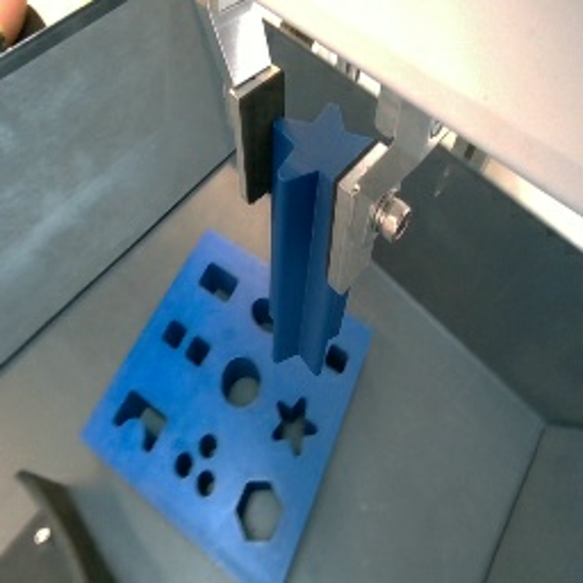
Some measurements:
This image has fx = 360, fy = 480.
1. which one closer to camera, the surface at x=103, y=420 or the surface at x=345, y=83?
The surface at x=103, y=420
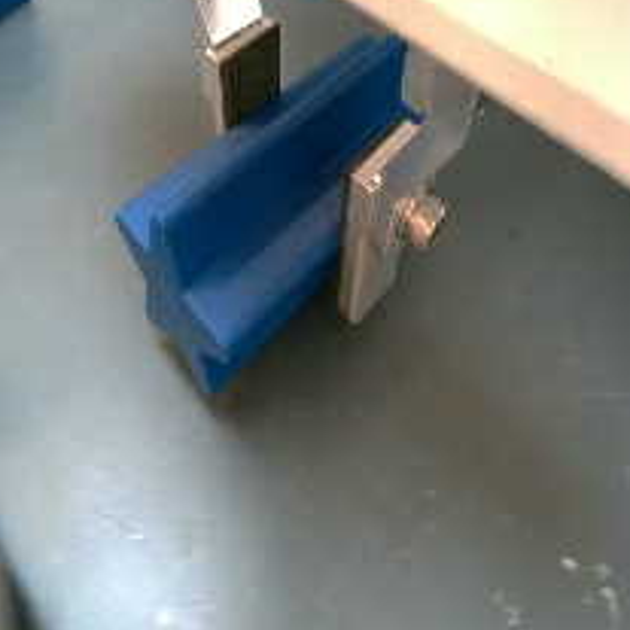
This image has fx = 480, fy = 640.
2. which one closer to camera, the surface at x=123, y=531 or the surface at x=616, y=442?
The surface at x=123, y=531
